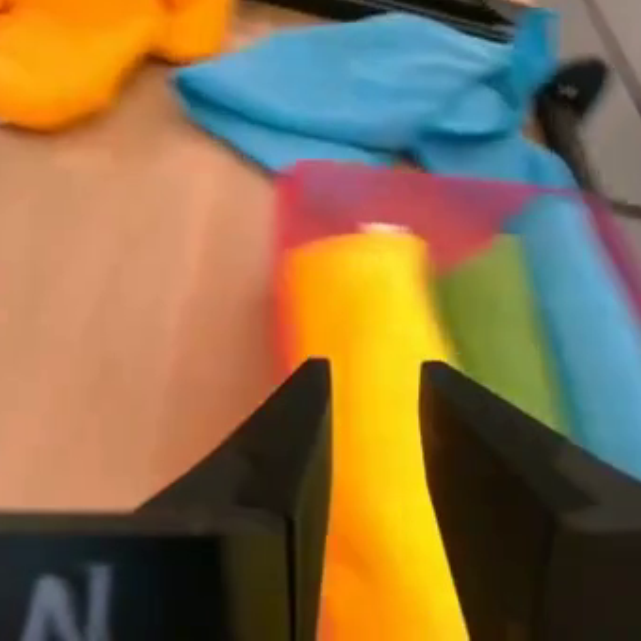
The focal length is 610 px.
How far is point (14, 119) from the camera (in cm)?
36.0
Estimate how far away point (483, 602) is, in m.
0.07
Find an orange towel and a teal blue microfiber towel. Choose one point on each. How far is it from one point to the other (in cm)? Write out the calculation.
Orange towel: at (32, 34), depth: about 38.8 cm
Teal blue microfiber towel: at (379, 87), depth: about 43.6 cm
Gap in the image plane: about 23.0 cm
Depth gap = 43.6 - 38.8 = 4.8 cm
Straight-line distance = sqrt(gap in the image plane^2 + depth gap^2) = sqrt(23.0^2 + 4.8^2) = 23.5 cm
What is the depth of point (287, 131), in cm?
41.2
